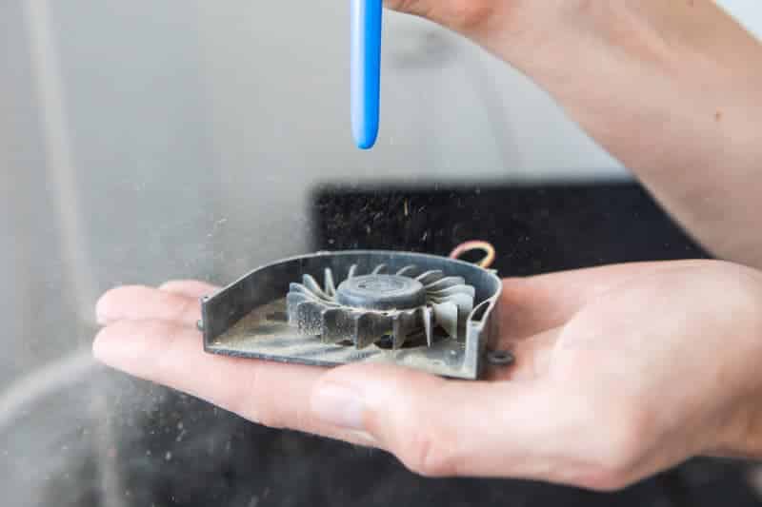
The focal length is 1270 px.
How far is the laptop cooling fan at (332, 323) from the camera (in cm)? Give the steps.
Opposite edges: (202, 298), (488, 323)
Actual size ≈ 6.7 cm
Apparent size = √((488 − 202)² + (323 − 298)²) = 287 px
Depth = focal length × actual size / apparent size = 1270 × 6.7 / 287 = 29.6 cm
